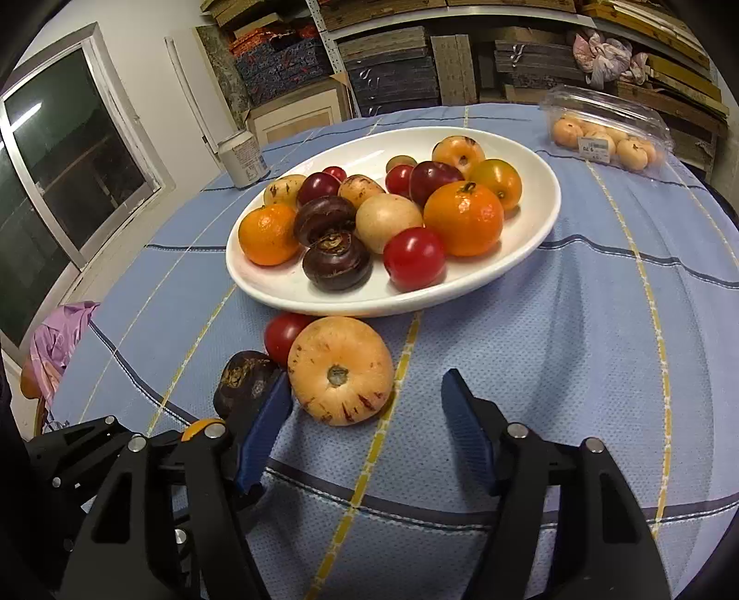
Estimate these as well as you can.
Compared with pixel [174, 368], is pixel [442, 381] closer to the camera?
Yes
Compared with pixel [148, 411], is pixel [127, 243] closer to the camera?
No
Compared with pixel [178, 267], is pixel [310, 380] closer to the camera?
Yes
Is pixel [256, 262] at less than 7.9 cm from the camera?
No
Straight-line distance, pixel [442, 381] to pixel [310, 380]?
5.6 cm
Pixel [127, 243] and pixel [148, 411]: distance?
124.4 cm
